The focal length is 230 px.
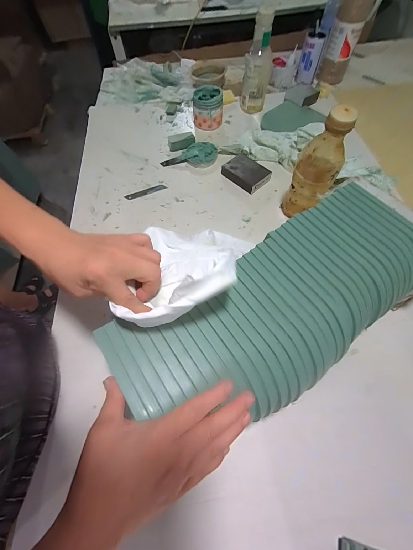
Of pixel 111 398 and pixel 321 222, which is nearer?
pixel 111 398

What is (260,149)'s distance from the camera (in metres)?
0.572

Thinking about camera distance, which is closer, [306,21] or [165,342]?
[165,342]

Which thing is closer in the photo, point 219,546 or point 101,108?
point 219,546

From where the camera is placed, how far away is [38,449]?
30.0 cm

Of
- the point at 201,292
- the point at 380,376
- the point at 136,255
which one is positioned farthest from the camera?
the point at 380,376

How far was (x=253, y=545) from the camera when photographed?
0.279 m

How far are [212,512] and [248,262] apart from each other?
1.075 feet

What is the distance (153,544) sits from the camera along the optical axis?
0.919 feet

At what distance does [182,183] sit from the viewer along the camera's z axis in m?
0.565

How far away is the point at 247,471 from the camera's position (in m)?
0.314

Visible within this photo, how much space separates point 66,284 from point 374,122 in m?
0.833

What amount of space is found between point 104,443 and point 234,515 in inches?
8.98

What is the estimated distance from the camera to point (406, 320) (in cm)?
40.6

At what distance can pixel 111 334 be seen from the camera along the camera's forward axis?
0.256 metres

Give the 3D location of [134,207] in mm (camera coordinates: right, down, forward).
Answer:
(-169, -159, 536)

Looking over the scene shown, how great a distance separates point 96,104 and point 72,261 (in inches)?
30.41

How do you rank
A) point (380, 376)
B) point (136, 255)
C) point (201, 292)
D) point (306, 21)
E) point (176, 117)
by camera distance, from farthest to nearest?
point (306, 21)
point (176, 117)
point (380, 376)
point (136, 255)
point (201, 292)

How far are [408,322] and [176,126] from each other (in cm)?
73.7

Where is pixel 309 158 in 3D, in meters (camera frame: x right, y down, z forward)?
(0.176, -0.201, 0.389)

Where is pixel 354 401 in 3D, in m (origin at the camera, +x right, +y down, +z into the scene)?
(0.221, 0.189, 0.338)

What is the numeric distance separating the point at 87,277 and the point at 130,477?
17.3 centimetres

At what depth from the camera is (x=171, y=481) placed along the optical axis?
0.632 ft
